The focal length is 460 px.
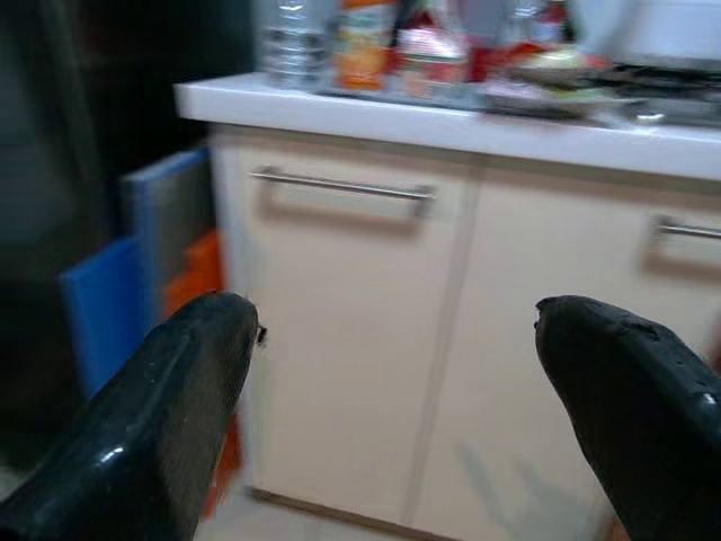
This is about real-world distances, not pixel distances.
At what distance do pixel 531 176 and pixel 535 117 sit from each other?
0.061m

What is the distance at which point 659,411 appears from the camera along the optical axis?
6.5 cm

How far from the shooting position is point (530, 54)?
1.504 feet

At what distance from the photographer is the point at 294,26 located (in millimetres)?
510

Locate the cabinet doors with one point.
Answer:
(372, 339)

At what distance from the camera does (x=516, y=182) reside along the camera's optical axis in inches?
19.52

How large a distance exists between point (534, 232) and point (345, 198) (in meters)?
0.222

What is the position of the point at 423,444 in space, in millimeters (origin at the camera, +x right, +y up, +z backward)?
(100, -285, -720)

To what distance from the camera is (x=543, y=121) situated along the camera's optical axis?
1.504ft

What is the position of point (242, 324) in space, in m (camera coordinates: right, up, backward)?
(-0.024, -0.012, -0.095)

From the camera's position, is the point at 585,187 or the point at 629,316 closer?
the point at 629,316

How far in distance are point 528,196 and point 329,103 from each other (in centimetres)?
24.0

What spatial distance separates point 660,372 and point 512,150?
43.9 centimetres

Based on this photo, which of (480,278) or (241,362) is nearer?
(241,362)

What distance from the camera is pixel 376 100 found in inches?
20.23

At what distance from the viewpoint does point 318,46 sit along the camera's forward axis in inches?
20.21

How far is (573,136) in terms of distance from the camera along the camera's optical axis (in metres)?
0.453
